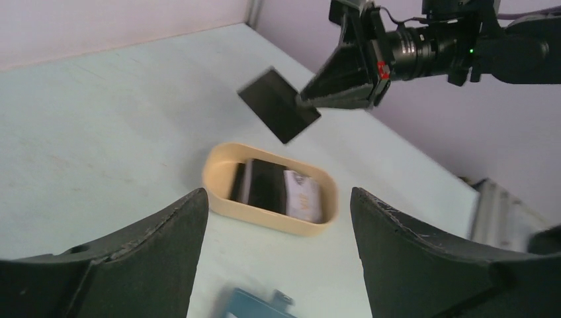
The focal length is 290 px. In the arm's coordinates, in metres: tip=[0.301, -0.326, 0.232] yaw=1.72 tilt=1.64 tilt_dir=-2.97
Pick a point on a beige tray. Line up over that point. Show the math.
Beige tray: pixel (218, 165)
Going straight down, the gripper lands at: (215, 313)
Error right in the image ≈ -0.028 m
Error up in the image ≈ 0.188 m
Image right, in the arm's axes = (cos(yaw), sin(yaw)) = (cos(1.72), sin(1.72)) = (-0.149, 0.989)
Image up, in the arm's axes = (-sin(yaw), cos(yaw)) = (-0.989, -0.149)
Move = error right × image right + error up × image up = -0.028 × (-0.149, 0.989) + 0.188 × (-0.989, -0.149) = (-0.182, -0.056) m
Target = tip + move = (0.301, -0.326) + (-0.182, -0.056) = (0.119, -0.382) m
Length of the move = √((-0.182)² + (-0.056)²) = 0.190 m
Already lined up (within 0.02 m)? 0.190 ≥ 0.02, so no
